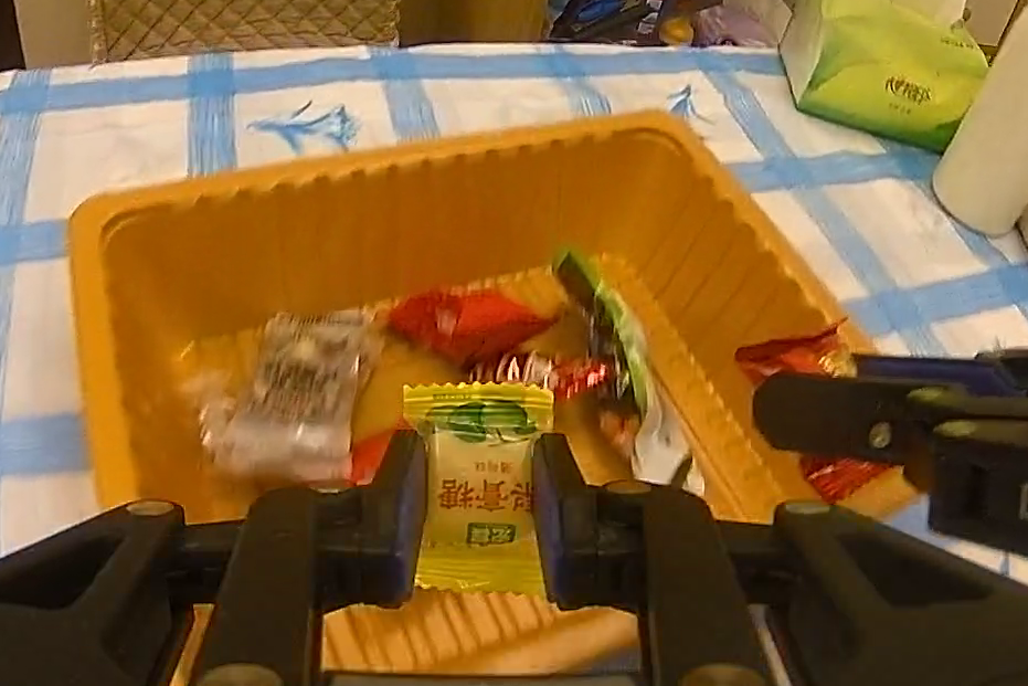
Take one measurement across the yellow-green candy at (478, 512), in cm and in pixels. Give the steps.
Actual size ~ 4.0 cm
Opposite edges: (478, 382), (478, 593)
Size in the image = 593 - 382 = 211 px
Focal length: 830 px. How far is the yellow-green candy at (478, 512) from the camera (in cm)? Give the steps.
Distance = focal length * actual size / size in the image = 830 * 4.0 / 211 = 15.7 cm
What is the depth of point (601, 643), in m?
0.204
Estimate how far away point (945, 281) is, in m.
0.437
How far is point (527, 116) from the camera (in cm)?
48.1
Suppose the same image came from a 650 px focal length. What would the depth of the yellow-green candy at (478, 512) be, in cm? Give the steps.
Distance = focal length * actual size / size in the image = 650 * 4.0 / 211 = 12.3 cm
